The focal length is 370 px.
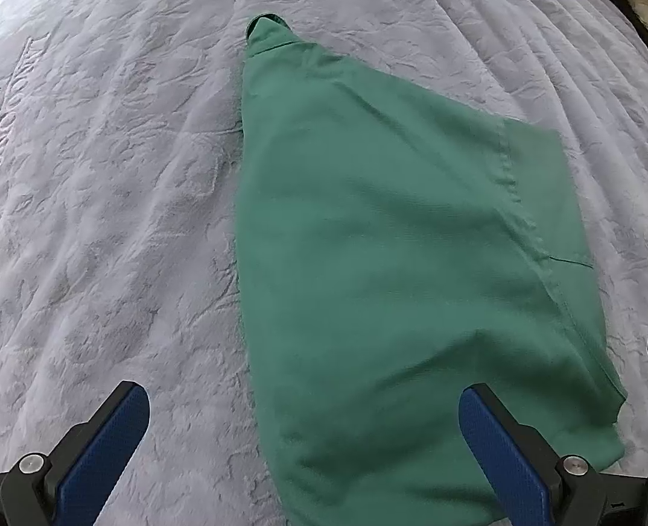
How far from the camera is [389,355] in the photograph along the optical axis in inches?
7.13

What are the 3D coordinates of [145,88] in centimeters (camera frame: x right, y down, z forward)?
(-15.3, -15.5, 27.2)

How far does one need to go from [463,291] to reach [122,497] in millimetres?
249

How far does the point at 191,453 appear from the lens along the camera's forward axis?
19.4 cm

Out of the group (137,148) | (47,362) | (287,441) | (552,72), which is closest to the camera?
(287,441)

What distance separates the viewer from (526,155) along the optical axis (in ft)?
0.79

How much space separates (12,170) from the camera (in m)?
0.25

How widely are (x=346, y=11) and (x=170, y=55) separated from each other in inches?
6.93

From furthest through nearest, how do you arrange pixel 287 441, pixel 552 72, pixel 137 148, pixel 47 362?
pixel 552 72, pixel 137 148, pixel 47 362, pixel 287 441

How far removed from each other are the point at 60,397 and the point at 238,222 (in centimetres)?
17.6

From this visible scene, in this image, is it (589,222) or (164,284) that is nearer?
(164,284)

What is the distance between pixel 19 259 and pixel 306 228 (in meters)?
0.24

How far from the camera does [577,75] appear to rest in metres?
0.32

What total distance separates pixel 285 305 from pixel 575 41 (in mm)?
489

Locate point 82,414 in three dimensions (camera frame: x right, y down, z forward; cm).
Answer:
(-16.1, 10.2, 19.6)

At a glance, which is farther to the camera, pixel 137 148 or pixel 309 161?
pixel 137 148

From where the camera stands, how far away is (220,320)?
0.22 meters

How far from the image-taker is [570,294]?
0.668 ft

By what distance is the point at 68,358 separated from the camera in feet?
0.68

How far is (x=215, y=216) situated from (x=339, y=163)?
9.2cm

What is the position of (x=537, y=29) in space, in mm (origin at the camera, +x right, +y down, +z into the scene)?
(268, -289, 334)

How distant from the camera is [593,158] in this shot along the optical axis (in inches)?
11.34

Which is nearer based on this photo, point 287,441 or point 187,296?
point 287,441
